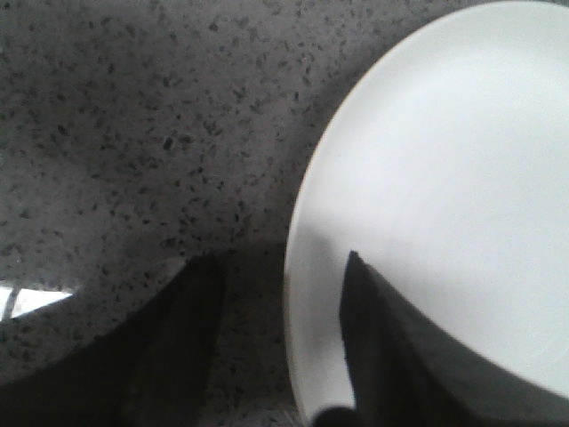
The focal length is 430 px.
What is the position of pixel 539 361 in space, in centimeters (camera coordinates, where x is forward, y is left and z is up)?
(16.5, -9.6, -6.3)

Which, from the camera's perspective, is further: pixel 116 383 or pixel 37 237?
pixel 37 237

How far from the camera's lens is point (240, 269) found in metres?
0.14

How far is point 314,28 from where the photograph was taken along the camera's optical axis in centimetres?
14.7

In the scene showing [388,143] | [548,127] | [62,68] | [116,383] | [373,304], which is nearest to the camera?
[116,383]

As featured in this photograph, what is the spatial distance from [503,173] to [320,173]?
8.0 cm

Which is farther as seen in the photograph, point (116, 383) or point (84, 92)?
point (84, 92)

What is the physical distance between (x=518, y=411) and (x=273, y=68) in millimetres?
114

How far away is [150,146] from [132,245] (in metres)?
0.03

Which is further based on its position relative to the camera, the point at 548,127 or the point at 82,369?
the point at 548,127

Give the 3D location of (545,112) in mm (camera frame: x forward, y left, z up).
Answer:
(170, -100, 31)

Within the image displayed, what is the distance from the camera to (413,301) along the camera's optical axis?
5.91 inches

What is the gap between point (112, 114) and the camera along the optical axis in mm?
126

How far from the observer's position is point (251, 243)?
0.14 meters

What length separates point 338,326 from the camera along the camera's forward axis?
0.443 feet

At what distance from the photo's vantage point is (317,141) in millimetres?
145

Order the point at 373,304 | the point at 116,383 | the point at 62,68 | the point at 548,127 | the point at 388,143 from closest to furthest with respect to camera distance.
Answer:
the point at 116,383, the point at 373,304, the point at 62,68, the point at 388,143, the point at 548,127

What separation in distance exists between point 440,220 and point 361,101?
0.05 m

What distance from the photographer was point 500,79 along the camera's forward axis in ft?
0.53

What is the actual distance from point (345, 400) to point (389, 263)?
4.5cm

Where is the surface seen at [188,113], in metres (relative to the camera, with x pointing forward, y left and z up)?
(0.133, 0.030, 0.024)

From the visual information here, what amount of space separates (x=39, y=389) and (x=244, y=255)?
75 mm

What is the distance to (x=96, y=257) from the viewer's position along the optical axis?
12.3cm
